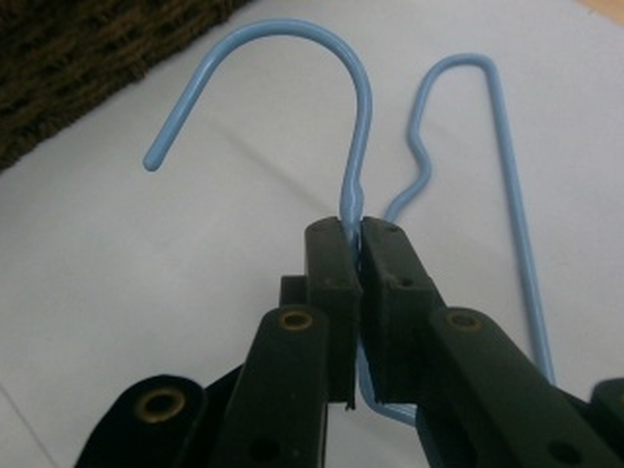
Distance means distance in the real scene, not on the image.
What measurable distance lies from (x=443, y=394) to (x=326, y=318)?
2.2cm

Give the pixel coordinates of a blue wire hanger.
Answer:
[363, 102]

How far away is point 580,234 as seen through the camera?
0.165 m

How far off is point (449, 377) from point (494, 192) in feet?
0.423

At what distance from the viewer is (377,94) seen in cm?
19.1

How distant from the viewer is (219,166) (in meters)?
0.179

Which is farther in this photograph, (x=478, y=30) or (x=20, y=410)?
(x=478, y=30)

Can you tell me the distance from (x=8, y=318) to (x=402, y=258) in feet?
0.499

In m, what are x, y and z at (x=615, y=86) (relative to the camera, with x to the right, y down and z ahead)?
(0.137, -0.067, 0.190)

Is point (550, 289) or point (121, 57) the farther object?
point (121, 57)

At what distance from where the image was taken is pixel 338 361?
3.01 inches

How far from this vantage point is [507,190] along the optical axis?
0.172 m

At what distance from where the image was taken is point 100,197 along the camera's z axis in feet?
0.574

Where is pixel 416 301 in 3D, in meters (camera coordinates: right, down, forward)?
(0.019, 0.012, 0.075)

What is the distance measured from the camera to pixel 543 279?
159mm

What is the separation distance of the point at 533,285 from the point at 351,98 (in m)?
0.108

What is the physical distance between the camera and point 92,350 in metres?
0.153

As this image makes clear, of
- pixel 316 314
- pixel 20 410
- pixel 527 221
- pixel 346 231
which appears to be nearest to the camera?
pixel 316 314
